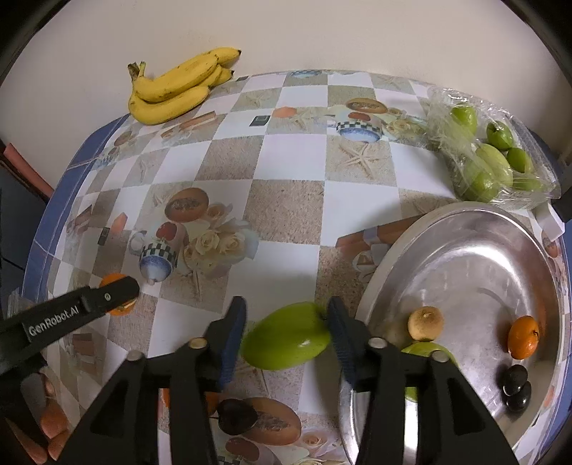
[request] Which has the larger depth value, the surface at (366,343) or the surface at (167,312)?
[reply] The surface at (167,312)
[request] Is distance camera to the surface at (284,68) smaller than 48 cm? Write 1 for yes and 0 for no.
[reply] 1
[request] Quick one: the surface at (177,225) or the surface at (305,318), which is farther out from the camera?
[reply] The surface at (177,225)
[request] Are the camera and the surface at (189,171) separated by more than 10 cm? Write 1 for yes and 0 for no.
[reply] 1
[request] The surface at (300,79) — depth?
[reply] Around 26.9 cm
